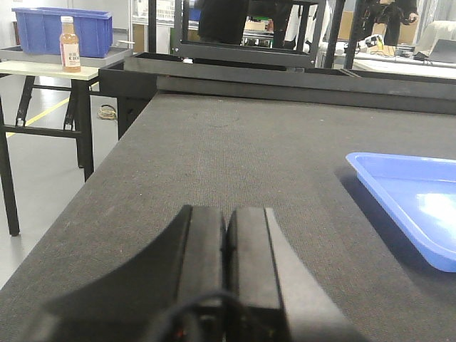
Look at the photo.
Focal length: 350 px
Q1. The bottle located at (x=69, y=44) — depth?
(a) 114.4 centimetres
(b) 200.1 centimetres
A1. (a)

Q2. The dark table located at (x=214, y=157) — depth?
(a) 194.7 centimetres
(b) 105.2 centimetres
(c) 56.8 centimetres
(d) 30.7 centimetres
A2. (c)

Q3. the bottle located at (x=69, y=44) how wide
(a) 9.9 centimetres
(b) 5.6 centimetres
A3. (b)

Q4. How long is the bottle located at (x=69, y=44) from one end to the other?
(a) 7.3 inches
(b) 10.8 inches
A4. (a)

